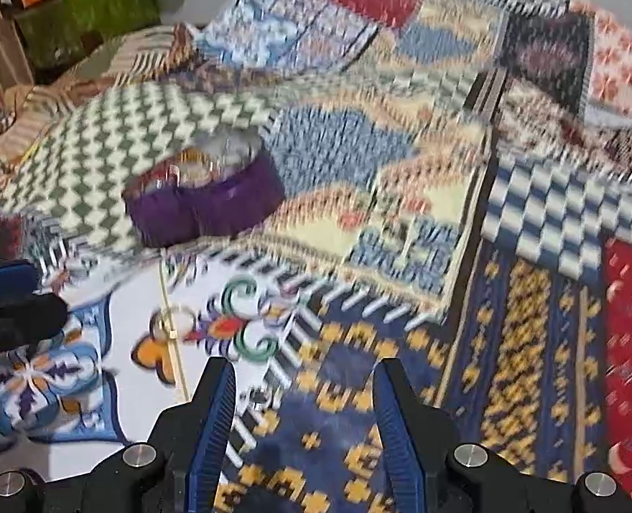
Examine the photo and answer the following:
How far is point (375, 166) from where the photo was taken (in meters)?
0.276

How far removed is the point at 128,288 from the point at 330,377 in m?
0.114

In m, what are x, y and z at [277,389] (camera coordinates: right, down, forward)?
(-0.015, 0.053, 0.172)

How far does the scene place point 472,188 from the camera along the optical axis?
25.8cm

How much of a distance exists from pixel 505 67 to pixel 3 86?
185.4 centimetres

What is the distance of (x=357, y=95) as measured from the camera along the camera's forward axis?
1.203 ft

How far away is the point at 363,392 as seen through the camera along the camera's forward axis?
170 mm

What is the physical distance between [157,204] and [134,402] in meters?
0.123

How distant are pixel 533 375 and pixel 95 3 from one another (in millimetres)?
1712

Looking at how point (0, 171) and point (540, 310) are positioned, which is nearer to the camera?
point (540, 310)

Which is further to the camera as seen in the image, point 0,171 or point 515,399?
point 0,171

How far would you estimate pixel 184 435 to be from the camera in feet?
0.272

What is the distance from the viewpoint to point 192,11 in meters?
1.580

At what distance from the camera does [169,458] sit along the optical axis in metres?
0.076

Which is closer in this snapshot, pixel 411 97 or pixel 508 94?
pixel 411 97

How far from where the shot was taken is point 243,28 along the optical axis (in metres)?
0.540

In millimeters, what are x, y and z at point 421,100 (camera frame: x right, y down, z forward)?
(91, -135, 360)

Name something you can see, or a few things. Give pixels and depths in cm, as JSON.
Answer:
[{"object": "patchwork bedspread", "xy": [528, 234], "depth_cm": 24.7}]
